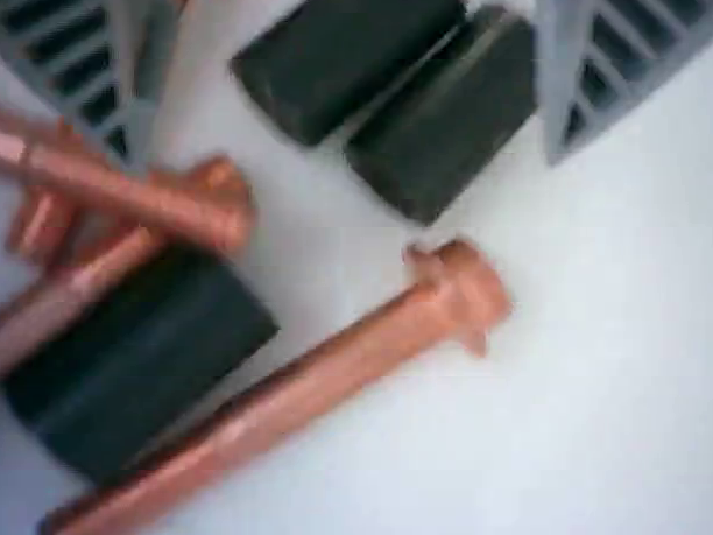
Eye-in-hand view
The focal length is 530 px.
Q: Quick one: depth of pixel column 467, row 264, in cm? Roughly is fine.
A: 15cm.
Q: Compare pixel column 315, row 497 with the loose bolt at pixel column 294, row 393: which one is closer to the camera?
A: The loose bolt at pixel column 294, row 393.
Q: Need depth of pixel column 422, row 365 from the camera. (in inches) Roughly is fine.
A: 7in.
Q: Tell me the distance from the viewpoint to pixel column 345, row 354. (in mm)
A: 157mm.
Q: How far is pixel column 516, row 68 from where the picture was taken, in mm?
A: 141mm.
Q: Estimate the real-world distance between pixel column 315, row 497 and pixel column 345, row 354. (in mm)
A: 62mm.
